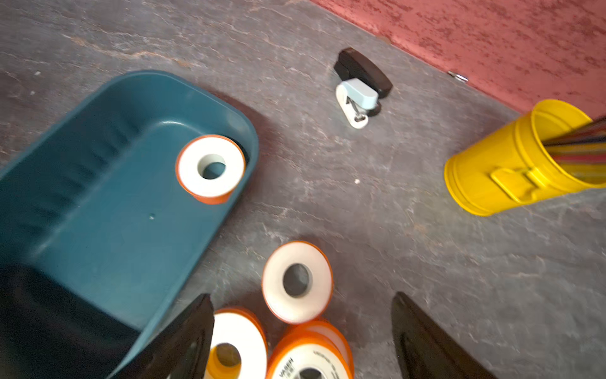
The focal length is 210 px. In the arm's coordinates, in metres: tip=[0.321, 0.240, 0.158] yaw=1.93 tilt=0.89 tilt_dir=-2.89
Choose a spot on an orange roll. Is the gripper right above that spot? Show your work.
Orange roll: at (297, 282)
Where the gripper would land: (283, 296)
Error right in the image ≈ 0.018 m
Error up in the image ≈ 0.013 m
Image right, in the arm's axes = (cos(yaw), sin(yaw)) = (cos(1.93), sin(1.93)) = (-0.352, 0.936)
Image up, in the arm's axes = (-sin(yaw), cos(yaw)) = (-0.936, -0.352)
Move = error right × image right + error up × image up = 0.018 × (-0.352, 0.936) + 0.013 × (-0.936, -0.352) = (-0.019, 0.012) m
Target = tip + move = (0.321, 0.240) + (-0.019, 0.012) = (0.302, 0.252) m
Length of the move = √((-0.019)² + 0.012²) = 0.022 m
Lined up (within 0.02 m)? 0.022 ≥ 0.02, so no
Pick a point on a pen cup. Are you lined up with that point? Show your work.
Pen cup: at (502, 164)
Where the gripper would land: (283, 296)
Error right in the image ≈ 0.236 m
Error up in the image ≈ 0.125 m
Image right, in the arm's axes = (cos(yaw), sin(yaw)) = (cos(1.93), sin(1.93)) = (-0.352, 0.936)
Image up, in the arm's axes = (-sin(yaw), cos(yaw)) = (-0.936, -0.352)
Move = error right × image right + error up × image up = 0.236 × (-0.352, 0.936) + 0.125 × (-0.936, -0.352) = (-0.200, 0.177) m
Target = tip + move = (0.321, 0.240) + (-0.200, 0.177) = (0.121, 0.417) m
Length of the move = √((-0.200)² + 0.177²) = 0.267 m
Lined up (within 0.02 m)? 0.267 ≥ 0.02, so no
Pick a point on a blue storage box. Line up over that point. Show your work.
Blue storage box: at (98, 230)
Where the gripper would land: (283, 296)
Error right in the image ≈ -0.189 m
Error up in the image ≈ 0.055 m
Image right, in the arm's axes = (cos(yaw), sin(yaw)) = (cos(1.93), sin(1.93)) = (-0.352, 0.936)
Image up, in the arm's axes = (-sin(yaw), cos(yaw)) = (-0.936, -0.352)
Move = error right × image right + error up × image up = -0.189 × (-0.352, 0.936) + 0.055 × (-0.936, -0.352) = (0.015, -0.196) m
Target = tip + move = (0.321, 0.240) + (0.015, -0.196) = (0.336, 0.044) m
Length of the move = √(0.015² + (-0.196)²) = 0.197 m
Lined up before moving (within 0.02 m)? 0.197 ≥ 0.02, so no
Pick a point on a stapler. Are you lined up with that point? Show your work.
Stapler: at (360, 85)
Where the gripper would land: (283, 296)
Error right in the image ≈ 0.097 m
Error up in the image ≈ 0.245 m
Image right, in the arm's axes = (cos(yaw), sin(yaw)) = (cos(1.93), sin(1.93)) = (-0.352, 0.936)
Image up, in the arm's axes = (-sin(yaw), cos(yaw)) = (-0.936, -0.352)
Move = error right × image right + error up × image up = 0.097 × (-0.352, 0.936) + 0.245 × (-0.936, -0.352) = (-0.263, 0.005) m
Target = tip + move = (0.321, 0.240) + (-0.263, 0.005) = (0.058, 0.245) m
Length of the move = √((-0.263)² + 0.005²) = 0.263 m
Lined up (within 0.02 m)? 0.263 ≥ 0.02, so no
